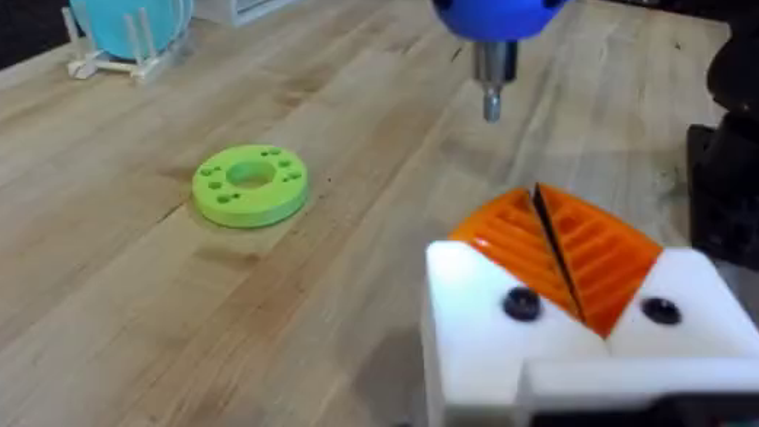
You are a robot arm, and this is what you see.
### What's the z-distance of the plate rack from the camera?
Approximately 0.566 metres.

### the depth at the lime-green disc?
Approximately 0.437 metres.

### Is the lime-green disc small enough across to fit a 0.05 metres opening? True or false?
False.

